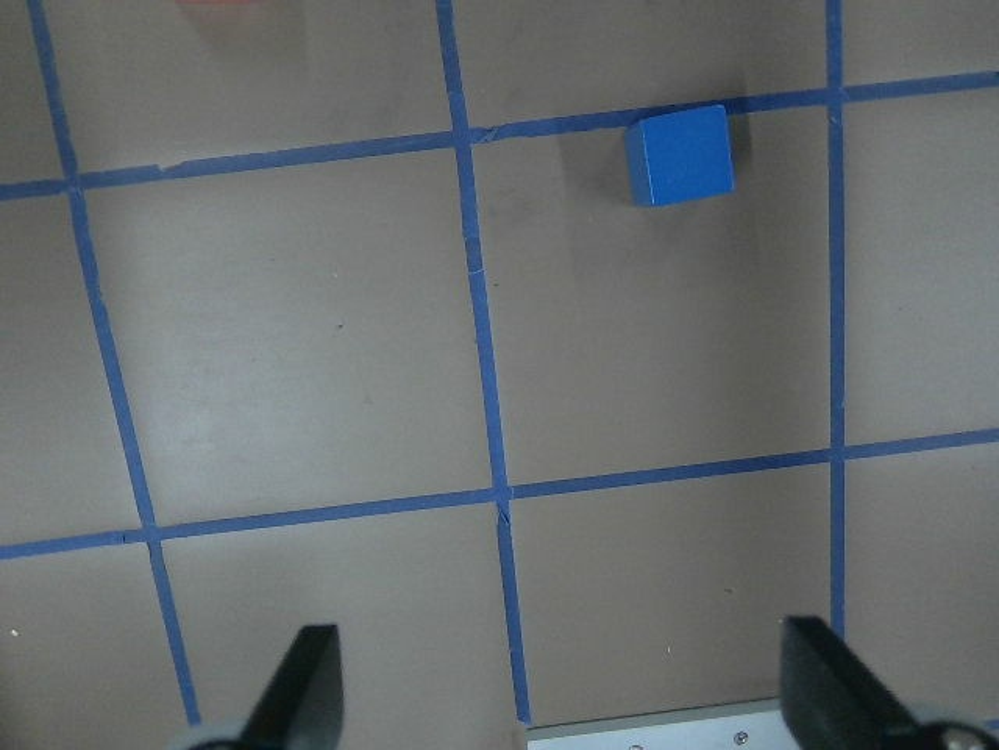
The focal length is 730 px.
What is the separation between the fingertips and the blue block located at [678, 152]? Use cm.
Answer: about 32.6 centimeters
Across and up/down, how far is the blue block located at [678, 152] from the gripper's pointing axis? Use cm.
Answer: right 8.7 centimeters, up 15.5 centimeters
